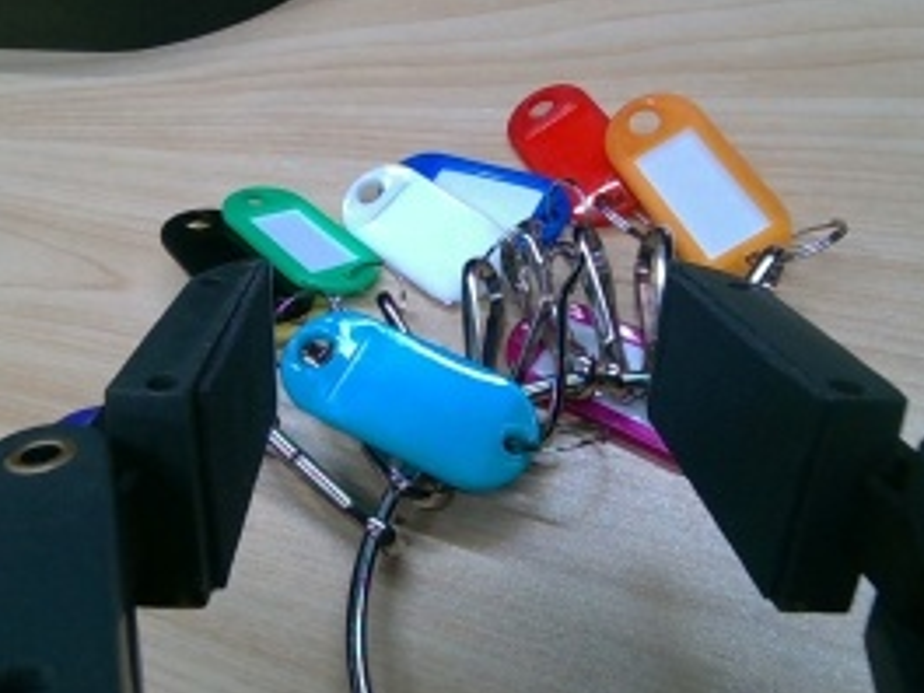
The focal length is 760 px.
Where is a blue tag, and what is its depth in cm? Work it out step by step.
Location: (414, 397)
Edges: (292, 340), (530, 459)
Apparent span = √((530 − 292)² + (459 − 340)²) = 266 px
True span ≈ 4.8 cm
Depth = focal length × true span ÷ apparent span = 760 × 4.8 ÷ 266 = 13.7 cm
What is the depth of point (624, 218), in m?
0.161
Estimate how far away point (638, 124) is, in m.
0.170
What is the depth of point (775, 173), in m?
0.170
